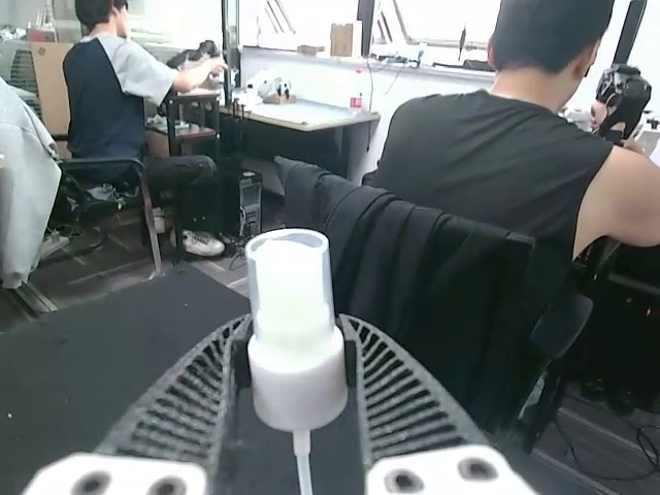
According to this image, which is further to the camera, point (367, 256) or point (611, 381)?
point (611, 381)

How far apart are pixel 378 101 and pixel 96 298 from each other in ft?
6.38

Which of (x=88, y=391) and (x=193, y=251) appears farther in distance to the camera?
(x=193, y=251)

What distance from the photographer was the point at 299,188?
80.5cm

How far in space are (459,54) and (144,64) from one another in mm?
1356

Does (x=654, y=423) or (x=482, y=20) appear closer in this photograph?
(x=654, y=423)

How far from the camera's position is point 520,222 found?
673mm

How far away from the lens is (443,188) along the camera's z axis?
0.72 meters

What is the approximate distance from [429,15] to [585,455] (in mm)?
1880

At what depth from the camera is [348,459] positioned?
0.45 m

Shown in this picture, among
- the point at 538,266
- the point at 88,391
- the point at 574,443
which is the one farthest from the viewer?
the point at 574,443

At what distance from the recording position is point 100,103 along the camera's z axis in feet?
5.94

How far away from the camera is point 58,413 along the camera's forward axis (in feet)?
1.56

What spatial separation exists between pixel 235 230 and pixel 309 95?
83.9 cm

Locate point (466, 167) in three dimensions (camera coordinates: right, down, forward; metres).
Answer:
(0.215, -0.114, 0.709)

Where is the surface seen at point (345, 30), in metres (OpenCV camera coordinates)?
(0.110, -1.059, 2.343)

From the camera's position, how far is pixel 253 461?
43.8cm

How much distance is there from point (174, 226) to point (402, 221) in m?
1.80

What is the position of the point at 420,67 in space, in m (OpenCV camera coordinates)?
(0.445, -0.812, 2.175)

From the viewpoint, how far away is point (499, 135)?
2.281ft

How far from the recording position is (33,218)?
1.64 meters

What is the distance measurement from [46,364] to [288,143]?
2041 mm

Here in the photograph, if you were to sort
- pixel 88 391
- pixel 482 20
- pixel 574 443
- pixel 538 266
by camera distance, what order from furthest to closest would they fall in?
pixel 482 20, pixel 574 443, pixel 538 266, pixel 88 391
